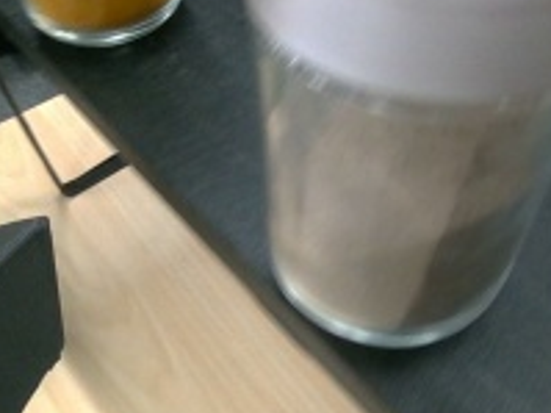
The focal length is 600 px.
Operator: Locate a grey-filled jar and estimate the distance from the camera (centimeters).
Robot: <413, 145>, 10.1 cm
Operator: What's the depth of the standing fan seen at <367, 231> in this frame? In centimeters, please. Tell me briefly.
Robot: I don't see the standing fan anywhere in the frame.
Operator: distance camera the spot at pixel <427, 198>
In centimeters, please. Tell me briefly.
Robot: It's about 11.0 cm away.
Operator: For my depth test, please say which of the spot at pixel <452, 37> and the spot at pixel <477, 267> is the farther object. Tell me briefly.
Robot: The spot at pixel <477, 267> is further.
